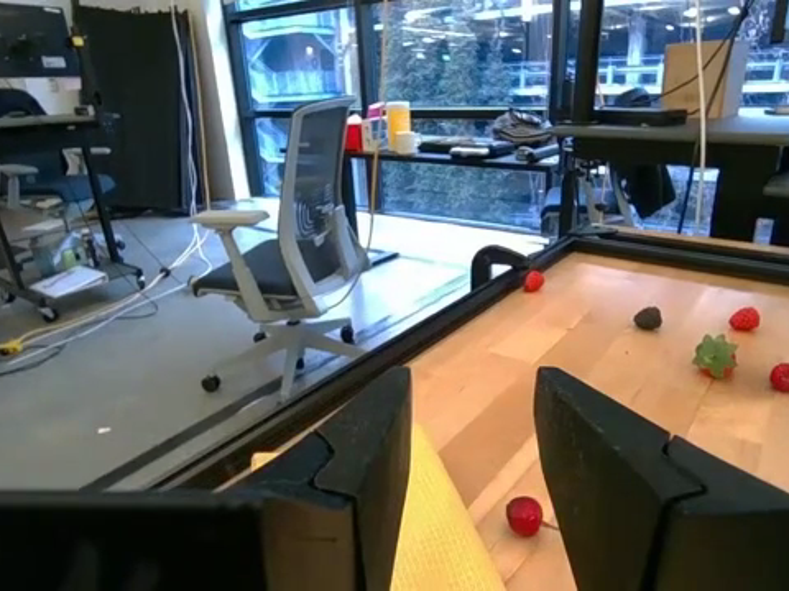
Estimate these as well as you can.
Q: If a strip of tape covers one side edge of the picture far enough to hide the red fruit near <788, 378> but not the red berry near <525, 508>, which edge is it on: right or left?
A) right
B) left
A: A
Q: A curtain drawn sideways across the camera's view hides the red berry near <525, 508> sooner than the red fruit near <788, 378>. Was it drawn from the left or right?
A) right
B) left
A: B
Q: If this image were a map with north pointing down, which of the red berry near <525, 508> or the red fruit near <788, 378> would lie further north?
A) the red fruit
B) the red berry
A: B
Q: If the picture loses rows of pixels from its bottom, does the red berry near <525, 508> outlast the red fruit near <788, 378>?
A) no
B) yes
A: A
